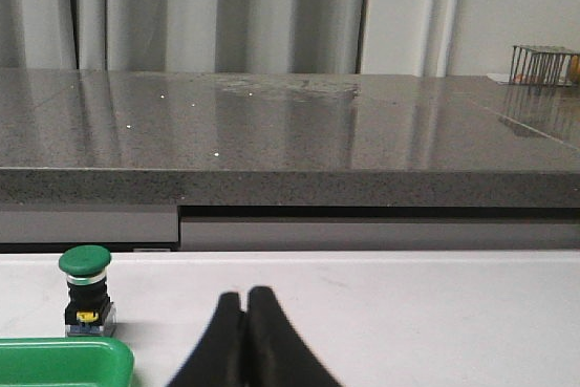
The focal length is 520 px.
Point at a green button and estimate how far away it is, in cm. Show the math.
Pixel: (87, 259)
Edges: (59, 261), (110, 261)
Size in pixels = 110 - 59 = 51 px
Actual size ≈ 3.7 cm
Distance = focal length · actual size / size in pixels = 520 · 3.7 / 51 = 37.7 cm
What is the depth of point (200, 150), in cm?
58.3
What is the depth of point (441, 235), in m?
0.58
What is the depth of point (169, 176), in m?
0.52
